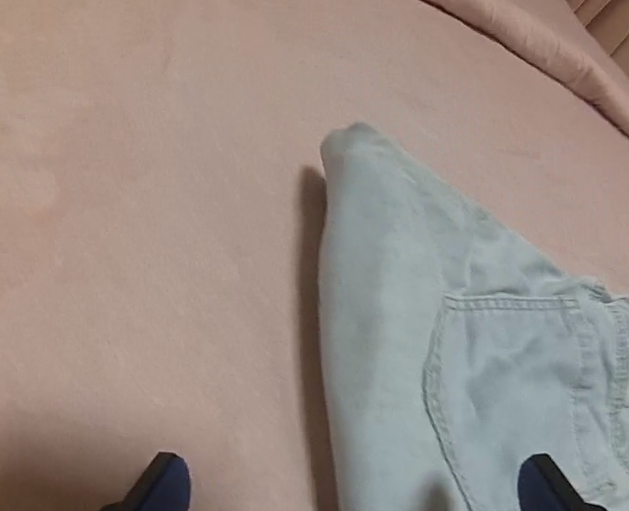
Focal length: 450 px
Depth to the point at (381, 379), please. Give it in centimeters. 15 centimeters
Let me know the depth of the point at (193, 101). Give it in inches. 9 inches
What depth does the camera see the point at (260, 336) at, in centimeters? 17 centimeters
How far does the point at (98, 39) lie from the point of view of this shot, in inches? 10 inches
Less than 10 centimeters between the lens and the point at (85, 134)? No
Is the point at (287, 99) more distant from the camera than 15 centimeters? Yes
